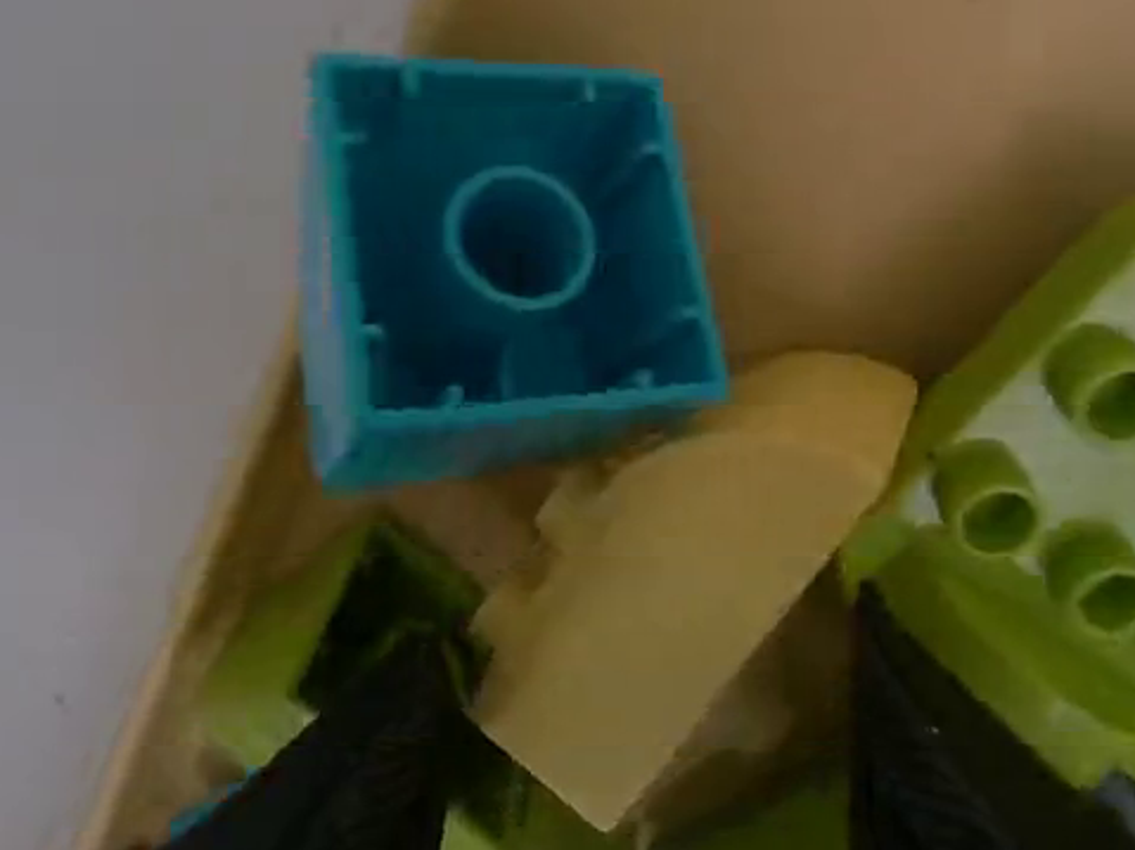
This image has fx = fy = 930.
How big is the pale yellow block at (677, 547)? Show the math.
Physical size ≈ 5.2 cm
Endpoints: (524, 764), (816, 352)
Size in pixels = √((816 - 524)² + (764 - 352)²) = 505 px
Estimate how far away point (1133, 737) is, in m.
0.089
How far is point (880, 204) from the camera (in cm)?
10.4
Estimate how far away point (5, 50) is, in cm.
10.6
